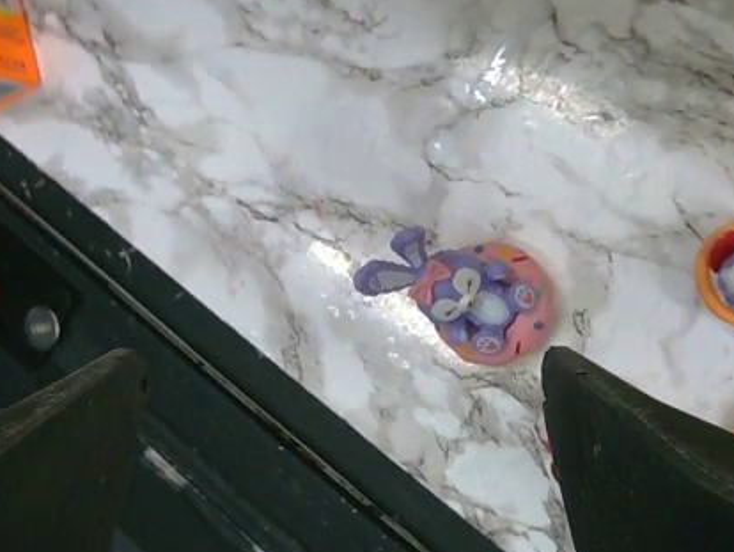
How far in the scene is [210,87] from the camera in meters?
0.424

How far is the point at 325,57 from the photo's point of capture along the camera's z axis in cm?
39.5

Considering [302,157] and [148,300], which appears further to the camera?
[148,300]

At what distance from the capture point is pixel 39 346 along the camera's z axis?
478 millimetres

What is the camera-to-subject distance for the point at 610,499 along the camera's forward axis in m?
0.105

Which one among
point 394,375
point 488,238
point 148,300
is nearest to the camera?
point 488,238

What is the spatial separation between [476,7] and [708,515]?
0.332 meters

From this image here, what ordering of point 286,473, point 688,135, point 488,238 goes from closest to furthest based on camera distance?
point 688,135
point 488,238
point 286,473

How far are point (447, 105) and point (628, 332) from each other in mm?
149

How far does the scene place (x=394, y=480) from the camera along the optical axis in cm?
39.3

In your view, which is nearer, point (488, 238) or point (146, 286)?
point (488, 238)

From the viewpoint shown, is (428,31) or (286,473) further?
(286,473)

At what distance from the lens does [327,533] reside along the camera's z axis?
40.9 cm

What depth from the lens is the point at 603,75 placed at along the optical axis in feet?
1.116

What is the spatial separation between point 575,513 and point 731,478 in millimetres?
51

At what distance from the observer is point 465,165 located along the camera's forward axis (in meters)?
0.368

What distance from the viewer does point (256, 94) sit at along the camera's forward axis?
0.413 m

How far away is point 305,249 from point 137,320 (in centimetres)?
13.2

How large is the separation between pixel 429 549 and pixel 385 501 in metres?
0.036

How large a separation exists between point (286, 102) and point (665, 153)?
20.8 cm

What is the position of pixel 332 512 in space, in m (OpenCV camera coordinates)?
(-0.020, 0.138, 0.407)

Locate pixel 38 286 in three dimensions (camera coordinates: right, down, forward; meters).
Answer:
(-0.226, 0.007, 0.476)

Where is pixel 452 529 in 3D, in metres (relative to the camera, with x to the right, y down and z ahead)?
(0.047, 0.139, 0.383)
